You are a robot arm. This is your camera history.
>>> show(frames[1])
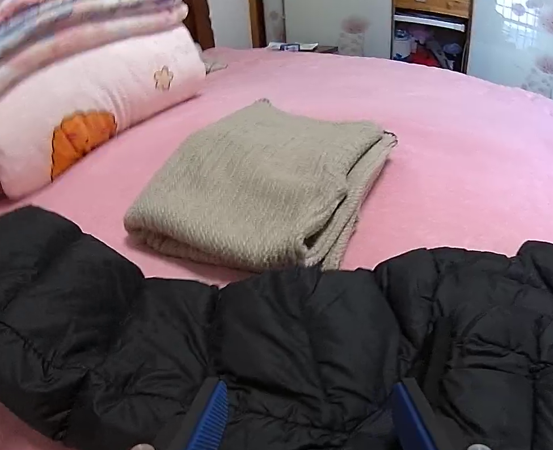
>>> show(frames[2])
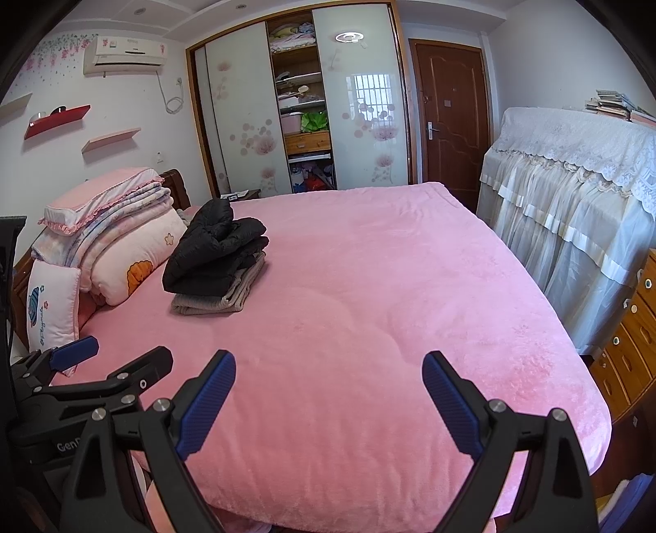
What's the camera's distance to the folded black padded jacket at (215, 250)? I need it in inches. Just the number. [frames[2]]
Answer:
23.5
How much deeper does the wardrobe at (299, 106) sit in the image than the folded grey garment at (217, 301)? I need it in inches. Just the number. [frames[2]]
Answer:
53.8
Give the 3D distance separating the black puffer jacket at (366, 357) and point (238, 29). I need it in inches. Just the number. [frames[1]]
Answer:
89.4
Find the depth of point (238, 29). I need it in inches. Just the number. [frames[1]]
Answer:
78.1
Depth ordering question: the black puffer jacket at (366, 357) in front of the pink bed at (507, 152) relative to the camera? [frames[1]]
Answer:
yes
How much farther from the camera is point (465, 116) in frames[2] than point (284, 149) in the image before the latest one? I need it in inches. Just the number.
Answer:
66.6
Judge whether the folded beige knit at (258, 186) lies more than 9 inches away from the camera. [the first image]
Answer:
yes
